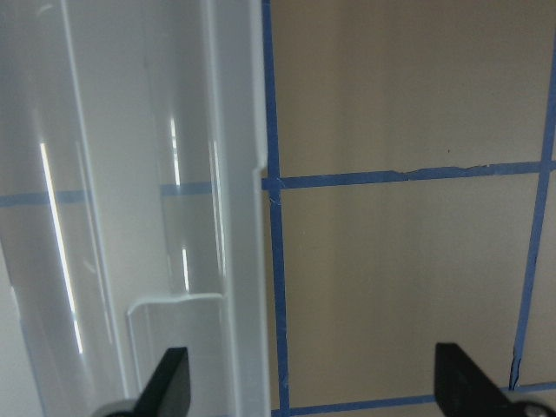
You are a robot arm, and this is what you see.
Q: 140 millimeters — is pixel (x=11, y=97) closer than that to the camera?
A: No.
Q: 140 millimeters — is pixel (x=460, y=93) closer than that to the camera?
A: No.
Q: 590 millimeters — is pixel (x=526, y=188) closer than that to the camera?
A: Yes.
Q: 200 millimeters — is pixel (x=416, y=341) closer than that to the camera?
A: No.
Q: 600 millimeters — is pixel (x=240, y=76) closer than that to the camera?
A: Yes.
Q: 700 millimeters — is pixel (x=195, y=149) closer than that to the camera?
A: Yes.
